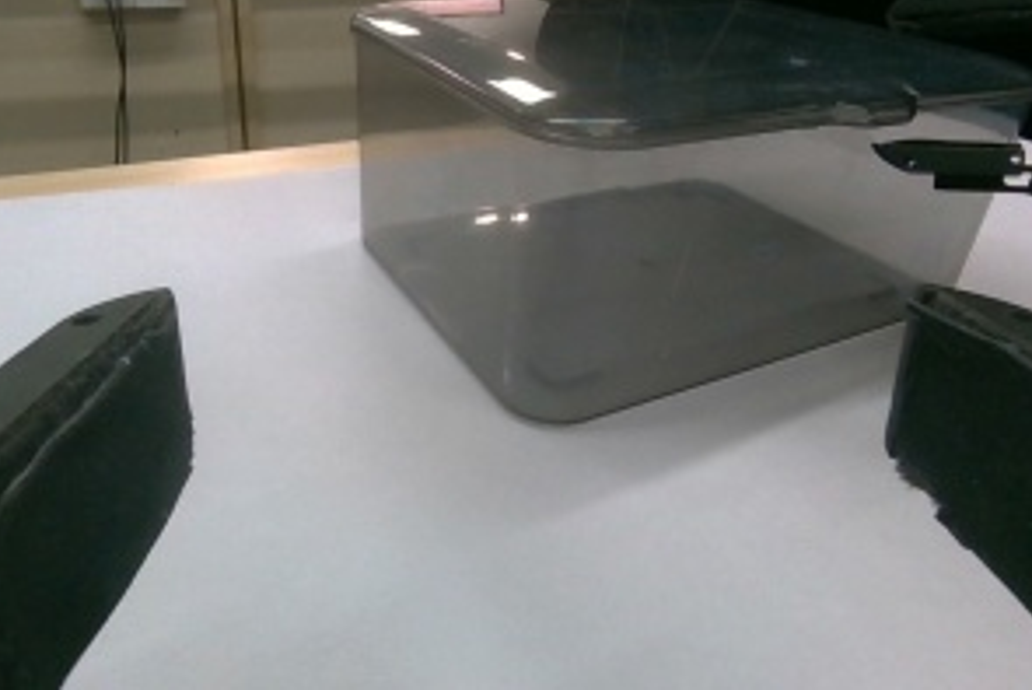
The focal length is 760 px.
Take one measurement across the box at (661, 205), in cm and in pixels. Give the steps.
Actual size ~ 24.9 cm
Opposite edges: (366, 213), (985, 198)
Size in pixels = sqrt((985 - 366)**2 + (213 - 198)**2) = 619 px
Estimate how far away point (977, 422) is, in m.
0.079
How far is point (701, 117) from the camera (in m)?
0.211
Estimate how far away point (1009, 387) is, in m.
0.075
